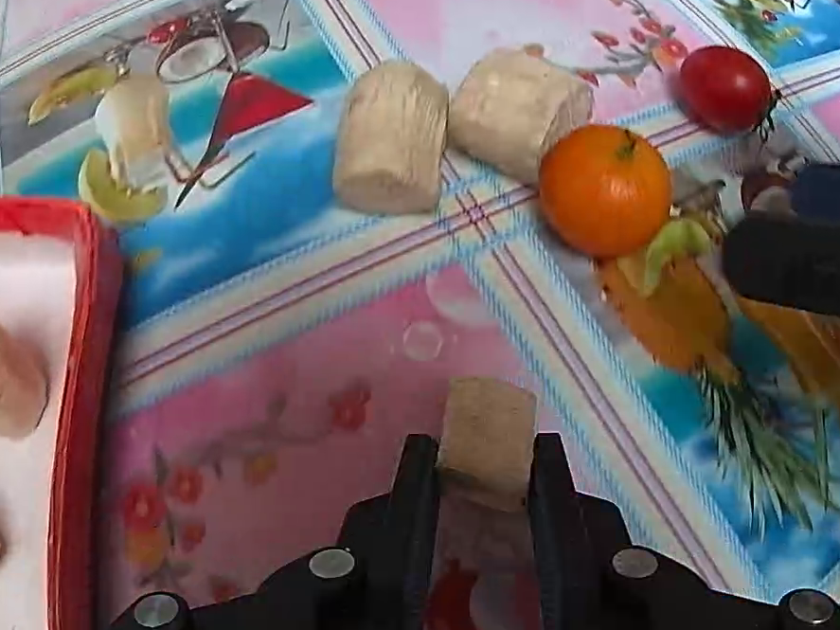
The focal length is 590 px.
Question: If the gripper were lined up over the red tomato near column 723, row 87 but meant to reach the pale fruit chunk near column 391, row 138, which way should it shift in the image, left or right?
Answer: left

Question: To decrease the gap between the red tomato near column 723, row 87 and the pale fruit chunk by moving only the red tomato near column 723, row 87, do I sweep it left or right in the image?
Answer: left

